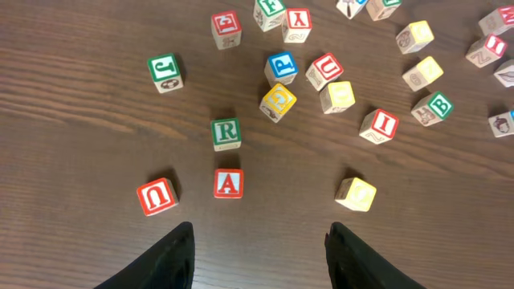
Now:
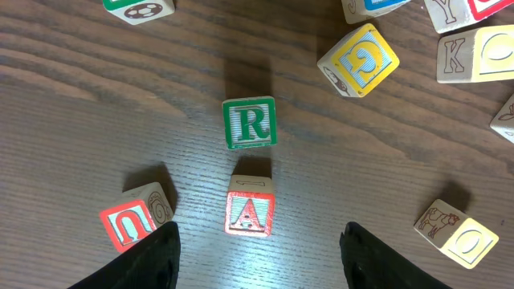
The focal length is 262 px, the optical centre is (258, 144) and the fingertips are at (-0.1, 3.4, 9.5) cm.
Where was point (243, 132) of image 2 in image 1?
[222, 135]
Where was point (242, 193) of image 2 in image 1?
[223, 171]
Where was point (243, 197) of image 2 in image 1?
[224, 173]
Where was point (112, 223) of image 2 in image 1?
[144, 195]
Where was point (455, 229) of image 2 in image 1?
[350, 186]
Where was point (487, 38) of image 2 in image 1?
[334, 87]
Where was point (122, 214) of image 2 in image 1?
[151, 188]
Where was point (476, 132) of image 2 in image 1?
[353, 139]
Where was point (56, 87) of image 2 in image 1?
[113, 126]
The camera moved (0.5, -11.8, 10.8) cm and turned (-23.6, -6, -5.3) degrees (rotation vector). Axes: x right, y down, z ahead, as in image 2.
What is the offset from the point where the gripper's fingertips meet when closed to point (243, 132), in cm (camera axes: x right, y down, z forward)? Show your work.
Same point in image 1: (222, 135)
Lens distortion: small
Without the rotation = (222, 135) rotated by (23.6, 6, 5.3) degrees = (254, 17)
Disparity in y = 17 - 132 = -115 px
Pixels from centre = 17 - 144 = -127 px
Depth = (focal length * move down - pixels from centre * move ahead) / disparity = (262 * (-11.8) - (-127) * 10.8) / (-115) = (-3091.6 - (-1371.6)) / (-115) = -1720 / (-115) = 15.0 cm
Right of the camera = (x - centre x) * depth / focal length = (243 - 258) * 15.0 / 262 = -0.9 cm
Down from the camera = (y - centre y) * depth / focal length = (132 - 144) * 15.0 / 262 = -0.7 cm
From the fingertips = (right, down, depth) - fingertips = (-0.9, -0.7, 15.0) - (-0.1, 3.4, 9.5) = (-0.8, -4.1, 5.5) cm
Between the fingers? no
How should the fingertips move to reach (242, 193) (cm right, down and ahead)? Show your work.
Same point in image 1: (223, 171)
Lens distortion: small
Without the rotation = (223, 171) rotated by (23.6, 6, 5.3) degrees = (253, 58)
Disparity in y = 58 - 193 = -135 px
Pixels from centre = 58 - 144 = -86 px
Depth = (focal length * move down - pixels from centre * move ahead) / disparity = (262 * (-11.8) - (-86) * 10.8) / (-135) = (-3091.6 - (-928.8)) / (-135) = -2162.8 / (-135) = 16.0 cm
Right of the camera = (x - centre x) * depth / focal length = (242 - 258) * 16.0 / 262 = -1.0 cm
Down from the camera = (y - centre y) * depth / focal length = (193 - 144) * 16.0 / 262 = 3.0 cm
From the fingertips = (right, down, depth) - fingertips = (-1.0, 3.0, 16.0) - (-0.1, 3.4, 9.5) = (-0.9, -0.4, 6.5) cm
Between the fingers? no
